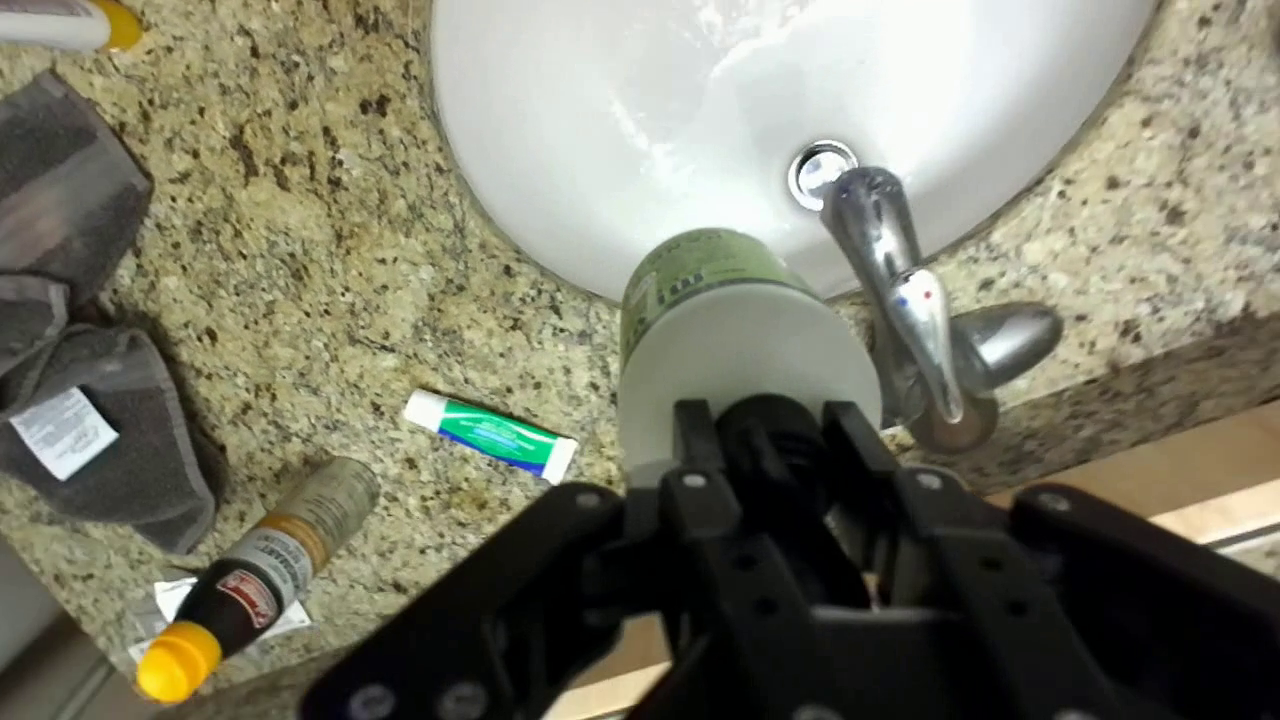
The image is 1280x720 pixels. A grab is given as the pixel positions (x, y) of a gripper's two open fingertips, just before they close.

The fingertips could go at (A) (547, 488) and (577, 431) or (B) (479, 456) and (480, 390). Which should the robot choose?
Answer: B

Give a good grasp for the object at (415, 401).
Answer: [[480, 457], [506, 398]]

